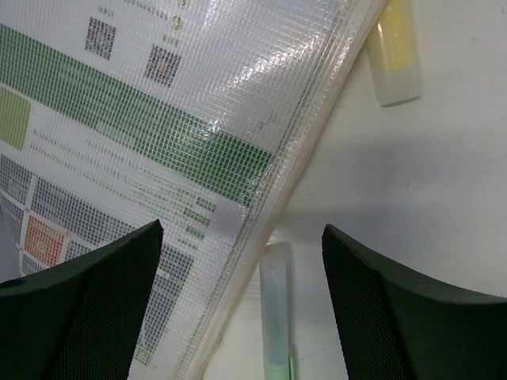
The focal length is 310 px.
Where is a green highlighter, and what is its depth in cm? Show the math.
Location: (279, 367)
Opposite edges: (262, 312), (287, 311)
Apparent size = √((287 − 262)² + (312 − 311)²) = 25 px
Physical size ≈ 1.7 cm
Distance = focal length × physical size / apparent size = 310 × 1.7 / 25 = 21.1 cm
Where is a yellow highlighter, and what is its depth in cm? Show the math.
Location: (393, 51)
Opposite edges: (369, 55), (417, 48)
Apparent size = √((417 − 369)² + (55 − 48)²) = 49 px
Physical size ≈ 2.5 cm
Distance = focal length × physical size / apparent size = 310 × 2.5 / 49 = 15.8 cm
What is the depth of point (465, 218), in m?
0.181
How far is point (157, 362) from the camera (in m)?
0.238
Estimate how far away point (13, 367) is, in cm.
6.3
